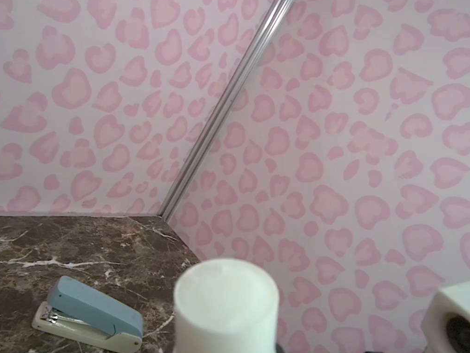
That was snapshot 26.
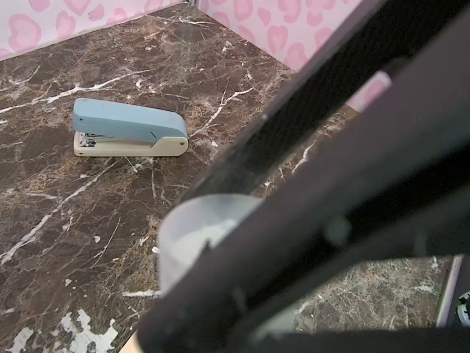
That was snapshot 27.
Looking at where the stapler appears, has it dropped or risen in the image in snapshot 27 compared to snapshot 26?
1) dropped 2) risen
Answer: 2)
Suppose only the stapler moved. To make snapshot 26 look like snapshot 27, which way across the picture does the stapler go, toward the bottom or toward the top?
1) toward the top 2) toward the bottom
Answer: 1)
